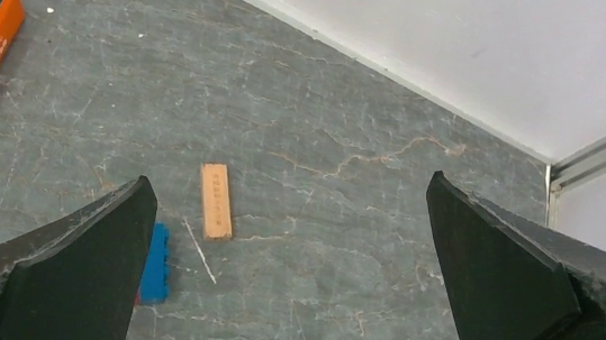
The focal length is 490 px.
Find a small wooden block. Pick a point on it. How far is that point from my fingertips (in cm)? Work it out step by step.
Where the fingertips would meet: pixel (290, 187), depth: about 15.0 cm
Small wooden block: pixel (216, 204), depth: about 46.6 cm
Forward = object depth - fingertip depth = 46.6 - 15.0 = 31.6 cm
Right of the fingertips: about -7.4 cm
Down from the fingertips: about 5.2 cm
Distance = sqrt(forward^2 + right^2 + down^2) = sqrt(31.6^2 + (-7.4)^2 + 5.2^2) = 32.9 cm
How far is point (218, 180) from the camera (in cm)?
47.8
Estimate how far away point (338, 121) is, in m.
0.576
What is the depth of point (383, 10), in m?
0.588
